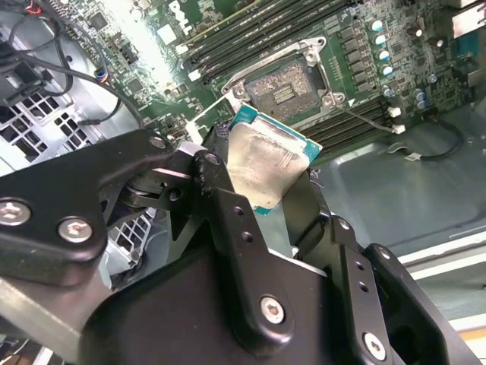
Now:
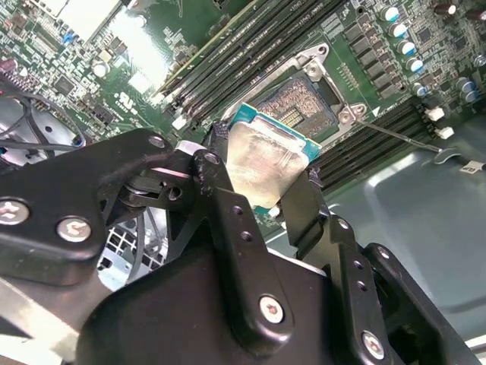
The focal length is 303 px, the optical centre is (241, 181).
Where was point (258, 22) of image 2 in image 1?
[277, 7]
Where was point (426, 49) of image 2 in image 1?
[396, 60]
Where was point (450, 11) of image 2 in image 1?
[417, 34]
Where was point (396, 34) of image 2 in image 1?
[377, 42]
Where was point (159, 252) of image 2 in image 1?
hidden
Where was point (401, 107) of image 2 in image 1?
[370, 102]
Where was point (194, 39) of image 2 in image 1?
[222, 8]
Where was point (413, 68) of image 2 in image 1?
[384, 72]
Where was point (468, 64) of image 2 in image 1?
[423, 79]
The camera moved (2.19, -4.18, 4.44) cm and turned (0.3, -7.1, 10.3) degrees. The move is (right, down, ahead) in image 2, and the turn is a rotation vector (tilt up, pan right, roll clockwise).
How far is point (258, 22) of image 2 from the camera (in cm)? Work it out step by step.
Same point in image 1: (277, 7)
Lens distortion: small
With the camera's turn undone = (277, 7) rotated by (-0.3, 7.1, -10.3) degrees = (283, -1)
Disparity in x = 283 - 258 = 25 px
Pixels from centre = 283 - 241 = 42 px
Depth = (focal length * move right - pixels from centre * move ahead) / disparity = (303 * 2.19 - 42 * 4.44) / 25 = (663.57 - 186.48) / 25 = 477.09 / 25 = 19.1 cm
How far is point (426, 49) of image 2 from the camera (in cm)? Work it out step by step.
Same point in image 1: (396, 60)
Lens distortion: small
With the camera's turn undone = (396, 60) rotated by (-0.3, 7.1, -10.3) degrees = (420, 22)
Disparity in y = 22 - 49 = -27 px
Pixels from centre = 22 - 181 = -159 px
Depth = (focal length * move down - pixels from centre * move ahead) / disparity = (303 * (-4.18) - (-159) * 4.44) / (-27) = (-1266.54 - (-705.96)) / (-27) = -560.58 / (-27) = 20.8 cm
